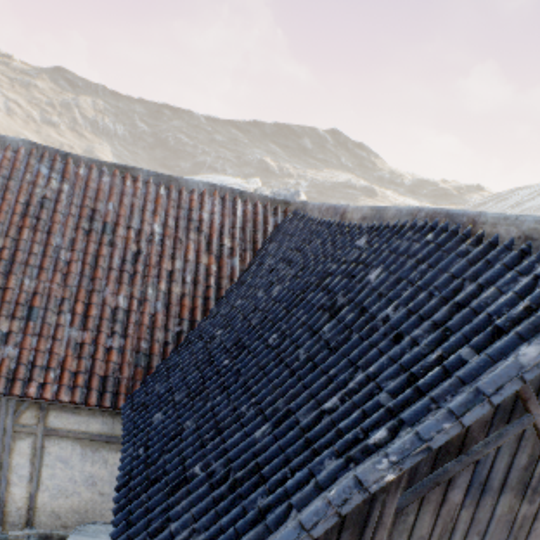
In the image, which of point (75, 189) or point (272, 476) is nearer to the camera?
point (272, 476)

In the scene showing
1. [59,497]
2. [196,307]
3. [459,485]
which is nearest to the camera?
[459,485]

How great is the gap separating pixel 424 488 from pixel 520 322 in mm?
1197

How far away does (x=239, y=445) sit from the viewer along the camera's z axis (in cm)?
414

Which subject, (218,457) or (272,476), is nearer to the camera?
(272,476)

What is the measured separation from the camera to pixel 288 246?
825cm

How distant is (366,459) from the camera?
313 centimetres

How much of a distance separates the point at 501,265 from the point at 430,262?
0.76m

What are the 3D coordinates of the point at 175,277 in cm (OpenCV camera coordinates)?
(-145, 15, 848)

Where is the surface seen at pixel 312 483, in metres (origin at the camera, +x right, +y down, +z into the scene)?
(0.26, 1.28, 3.16)

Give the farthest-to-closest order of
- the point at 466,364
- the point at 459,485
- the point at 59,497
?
the point at 59,497 > the point at 459,485 > the point at 466,364

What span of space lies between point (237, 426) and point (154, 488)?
890mm

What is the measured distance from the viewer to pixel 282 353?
5.11 meters

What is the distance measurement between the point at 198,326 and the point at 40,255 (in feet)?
8.20

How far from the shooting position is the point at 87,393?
6.93 metres

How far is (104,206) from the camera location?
894 centimetres

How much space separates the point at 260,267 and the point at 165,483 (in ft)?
14.5

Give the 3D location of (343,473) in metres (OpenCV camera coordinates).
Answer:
(0.43, 1.20, 3.14)

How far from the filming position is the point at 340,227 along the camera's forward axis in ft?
24.2

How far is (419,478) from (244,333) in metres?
3.15

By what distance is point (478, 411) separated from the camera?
9.72ft

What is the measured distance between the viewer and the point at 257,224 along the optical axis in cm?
968

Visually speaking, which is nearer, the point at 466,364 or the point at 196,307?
the point at 466,364
